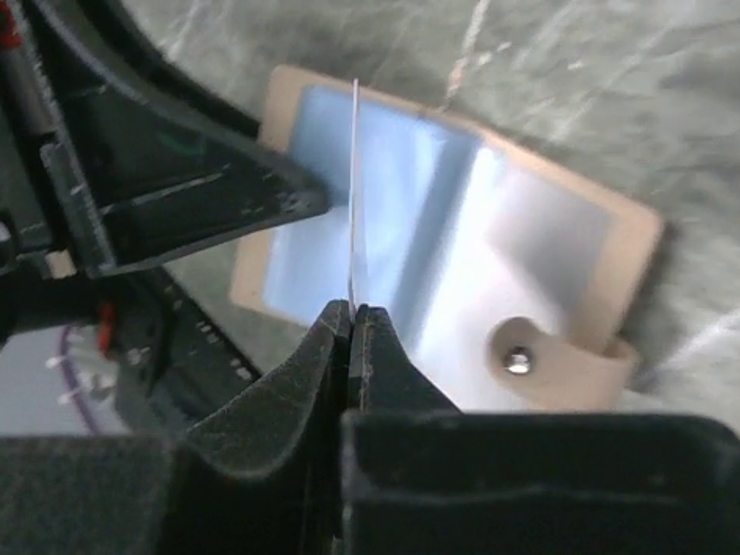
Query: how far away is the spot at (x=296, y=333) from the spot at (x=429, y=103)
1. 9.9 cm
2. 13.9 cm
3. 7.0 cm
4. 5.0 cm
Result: 2
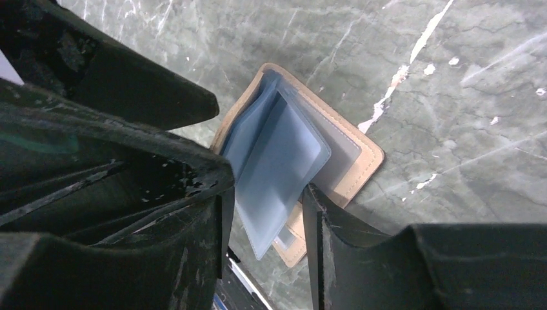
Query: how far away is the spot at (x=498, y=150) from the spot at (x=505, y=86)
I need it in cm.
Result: 2.4 cm
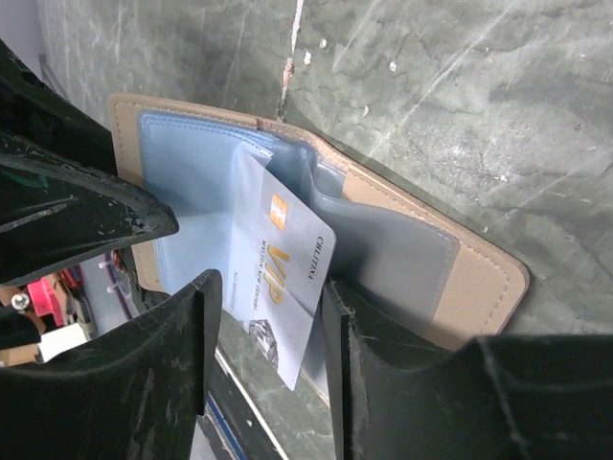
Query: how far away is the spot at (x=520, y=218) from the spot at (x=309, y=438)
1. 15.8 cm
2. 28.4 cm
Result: 1
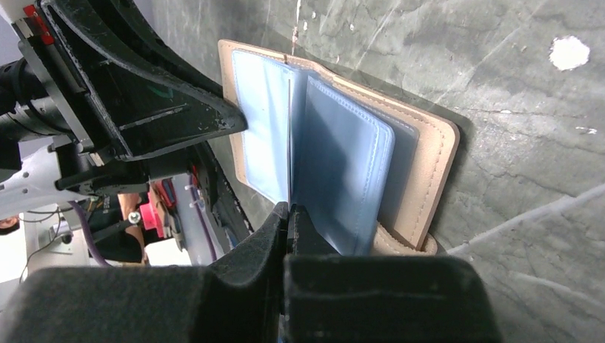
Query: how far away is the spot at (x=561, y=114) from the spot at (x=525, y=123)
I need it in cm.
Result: 0.8 cm
